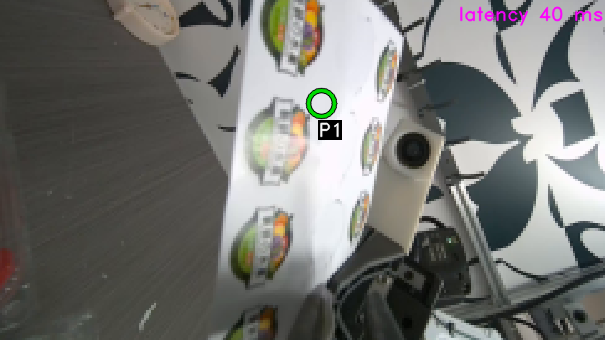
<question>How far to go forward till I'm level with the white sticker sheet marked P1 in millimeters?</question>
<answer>17 mm.</answer>
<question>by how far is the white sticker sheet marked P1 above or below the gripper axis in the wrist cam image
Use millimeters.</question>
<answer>Up 62 mm.</answer>
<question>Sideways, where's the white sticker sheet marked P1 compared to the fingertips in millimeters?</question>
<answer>Left 5 mm.</answer>
